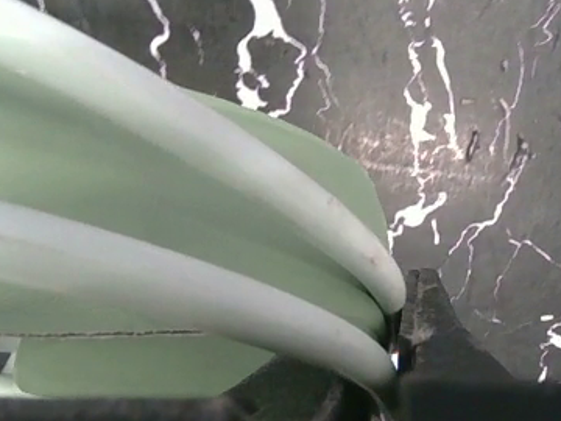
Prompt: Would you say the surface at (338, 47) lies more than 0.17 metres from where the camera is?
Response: Yes

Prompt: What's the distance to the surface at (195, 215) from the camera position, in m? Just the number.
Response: 0.097

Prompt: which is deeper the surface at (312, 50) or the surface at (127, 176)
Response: surface at (312, 50)

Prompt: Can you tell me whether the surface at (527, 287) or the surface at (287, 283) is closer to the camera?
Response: surface at (287, 283)

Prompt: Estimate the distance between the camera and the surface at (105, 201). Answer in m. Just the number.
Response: 0.094

